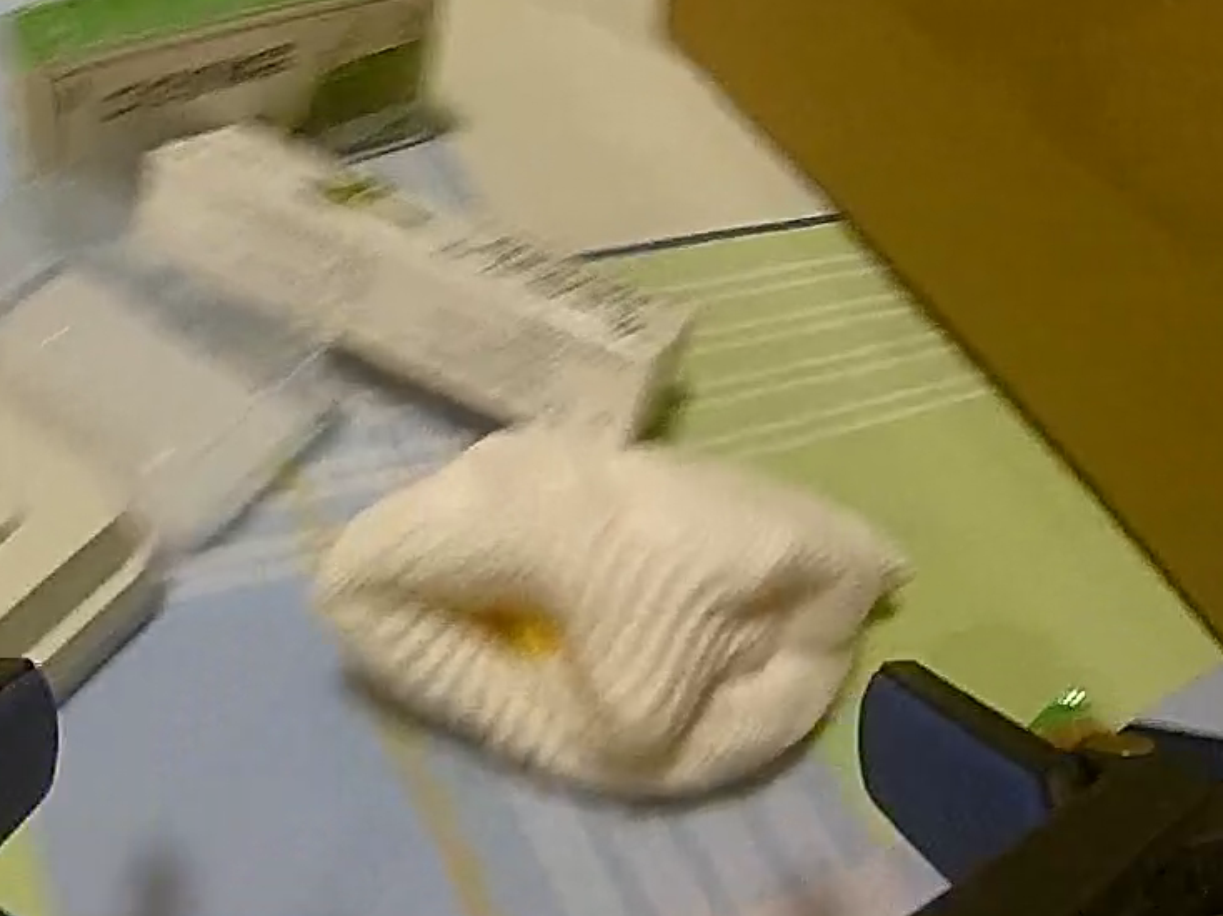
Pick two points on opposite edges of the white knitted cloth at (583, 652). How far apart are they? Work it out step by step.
Actual span ≈ 6.1 cm
Edges: (543, 771), (654, 450)
Span in pixels = √((654 - 543)² + (771 - 450)²) = 340 px
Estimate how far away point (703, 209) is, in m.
0.361
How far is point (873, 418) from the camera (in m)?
0.308
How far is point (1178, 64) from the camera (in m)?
0.239
